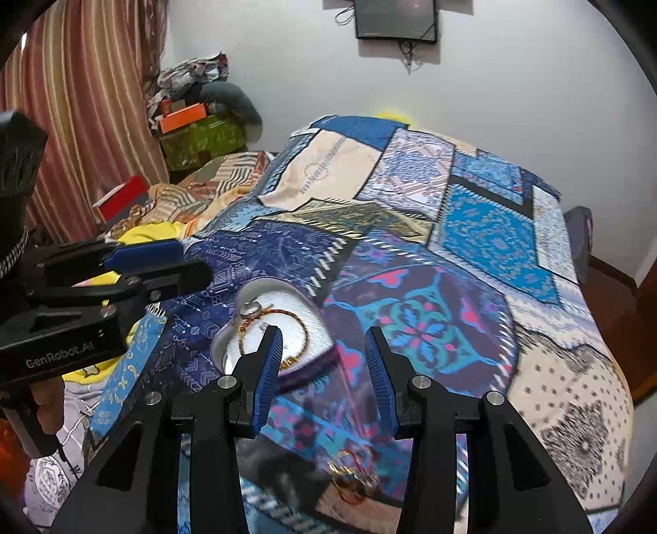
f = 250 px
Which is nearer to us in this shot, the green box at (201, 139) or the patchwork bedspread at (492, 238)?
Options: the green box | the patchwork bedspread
the patchwork bedspread
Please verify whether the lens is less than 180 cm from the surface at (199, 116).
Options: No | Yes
Yes
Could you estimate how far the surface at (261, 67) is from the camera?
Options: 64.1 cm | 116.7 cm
116.7 cm
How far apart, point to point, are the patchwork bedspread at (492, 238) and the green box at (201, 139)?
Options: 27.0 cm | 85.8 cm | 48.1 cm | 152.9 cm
152.9 cm
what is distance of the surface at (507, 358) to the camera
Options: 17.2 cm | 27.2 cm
17.2 cm
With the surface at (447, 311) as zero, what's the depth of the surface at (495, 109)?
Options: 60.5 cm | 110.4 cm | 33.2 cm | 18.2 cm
60.5 cm
